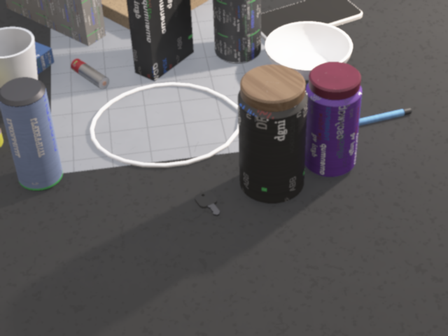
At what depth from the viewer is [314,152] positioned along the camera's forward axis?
101.3cm

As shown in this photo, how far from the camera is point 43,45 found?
1270 mm

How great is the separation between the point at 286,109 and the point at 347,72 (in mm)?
104

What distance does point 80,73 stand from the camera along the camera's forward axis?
119.6 cm

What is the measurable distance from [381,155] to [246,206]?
18.9cm

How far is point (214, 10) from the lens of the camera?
1.18 m

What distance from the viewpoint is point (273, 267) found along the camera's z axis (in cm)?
93.0

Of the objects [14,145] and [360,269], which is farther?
[14,145]

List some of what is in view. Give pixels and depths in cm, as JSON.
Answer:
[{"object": "pen", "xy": [385, 116], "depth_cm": 110.8}, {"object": "jar", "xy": [332, 118], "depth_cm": 96.9}]

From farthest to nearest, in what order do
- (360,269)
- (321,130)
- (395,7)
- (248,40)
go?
(395,7) > (248,40) > (321,130) > (360,269)

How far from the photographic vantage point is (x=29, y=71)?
109.7 cm

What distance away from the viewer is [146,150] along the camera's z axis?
108.2 centimetres

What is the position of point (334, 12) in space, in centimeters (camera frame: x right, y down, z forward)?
(16.6, -23.2, 129.6)

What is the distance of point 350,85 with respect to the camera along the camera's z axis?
952mm

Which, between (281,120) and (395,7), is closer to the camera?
(281,120)

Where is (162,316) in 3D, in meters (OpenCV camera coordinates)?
(-0.063, 0.151, 0.885)

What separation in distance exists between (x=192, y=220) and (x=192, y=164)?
96 millimetres

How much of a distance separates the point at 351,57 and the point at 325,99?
0.923 ft
